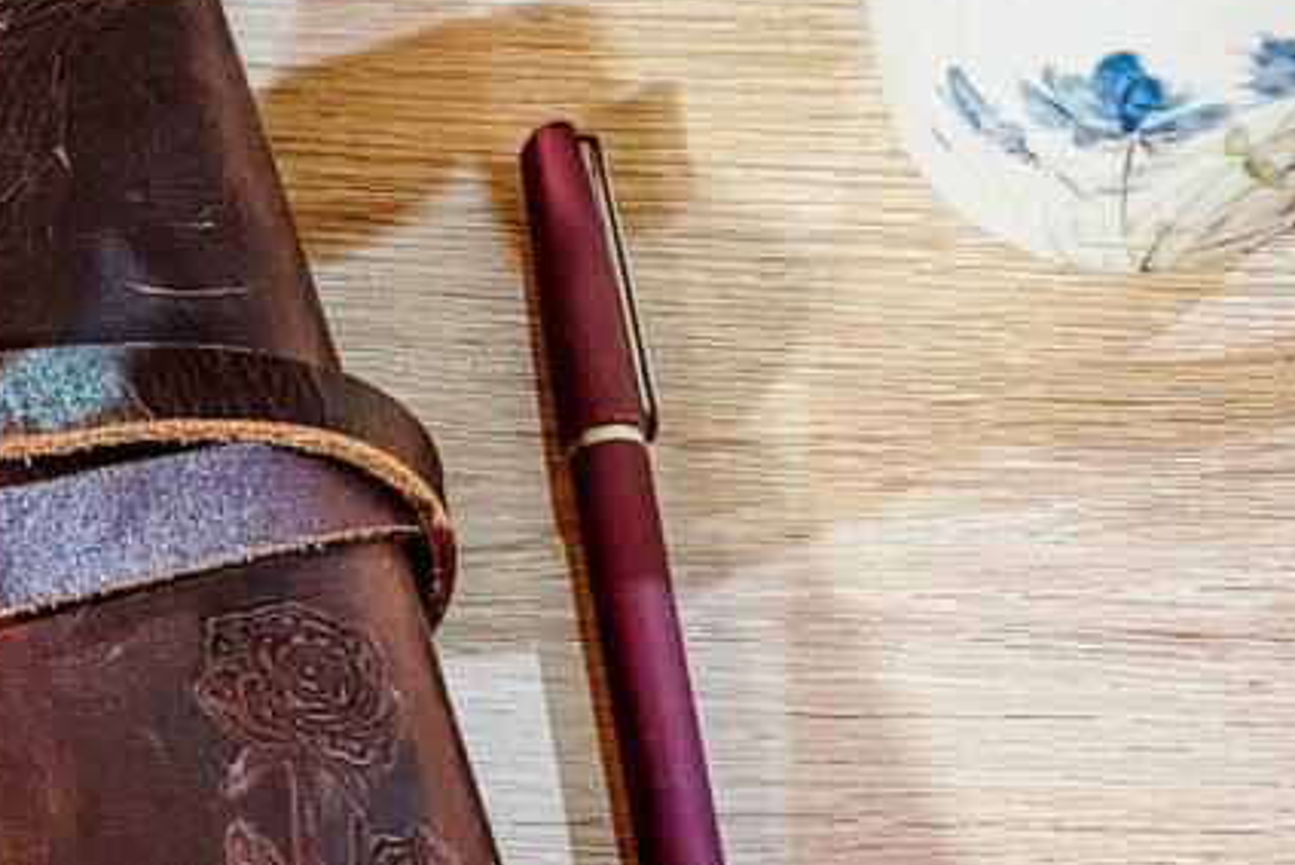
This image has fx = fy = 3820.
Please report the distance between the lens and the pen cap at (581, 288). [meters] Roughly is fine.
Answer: 0.50
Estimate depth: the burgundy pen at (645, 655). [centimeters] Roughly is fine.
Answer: 48
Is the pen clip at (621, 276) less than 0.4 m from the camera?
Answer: No.
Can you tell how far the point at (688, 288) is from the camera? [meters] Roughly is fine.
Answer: 0.52
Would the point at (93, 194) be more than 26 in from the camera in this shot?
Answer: No.
